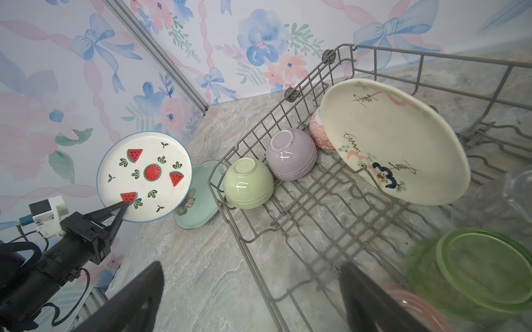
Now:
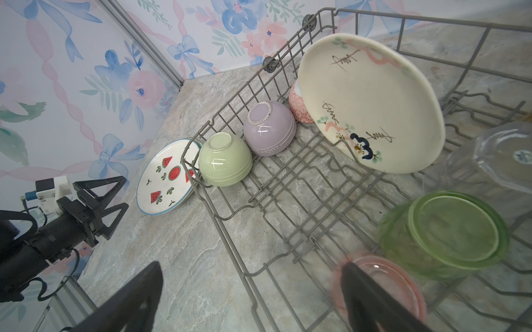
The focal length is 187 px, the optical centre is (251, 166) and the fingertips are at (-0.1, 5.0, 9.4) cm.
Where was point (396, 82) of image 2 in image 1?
[416, 122]
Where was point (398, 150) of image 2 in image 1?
[423, 182]
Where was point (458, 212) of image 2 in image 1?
[491, 250]
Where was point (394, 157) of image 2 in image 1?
[419, 188]
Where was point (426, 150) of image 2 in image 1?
[451, 185]
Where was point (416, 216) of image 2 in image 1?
[445, 252]
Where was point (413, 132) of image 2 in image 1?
[438, 167]
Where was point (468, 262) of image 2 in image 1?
[504, 304]
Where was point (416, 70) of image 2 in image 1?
[436, 115]
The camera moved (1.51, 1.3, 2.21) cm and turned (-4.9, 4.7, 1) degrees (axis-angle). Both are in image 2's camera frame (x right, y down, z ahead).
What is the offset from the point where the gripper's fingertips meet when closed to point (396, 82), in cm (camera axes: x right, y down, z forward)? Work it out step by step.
Match in image 1: (416, 122)
Lens distortion: small, but non-square pixels can throw off triangulation
Estimated depth ≈ 18.4 cm
Right of the camera ≈ 14.3 cm
Down from the camera ≈ -7.8 cm
Offset = (right, down, depth) - fingertips = (14.3, -7.8, 18.4) - (-0.1, 5.0, 9.4) = (14.4, -12.8, 9.0) cm
Between the fingers? no
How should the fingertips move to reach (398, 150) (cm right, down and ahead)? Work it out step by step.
Match in image 1: (423, 182)
Lens distortion: small, but non-square pixels can throw off triangulation
Estimated depth ≈ 23.8 cm
Right of the camera ≈ 18.9 cm
Down from the camera ≈ -1.9 cm
Offset = (right, down, depth) - fingertips = (18.9, -1.9, 23.8) - (-0.1, 5.0, 9.4) = (19.0, -6.9, 14.4) cm
Between the fingers? no
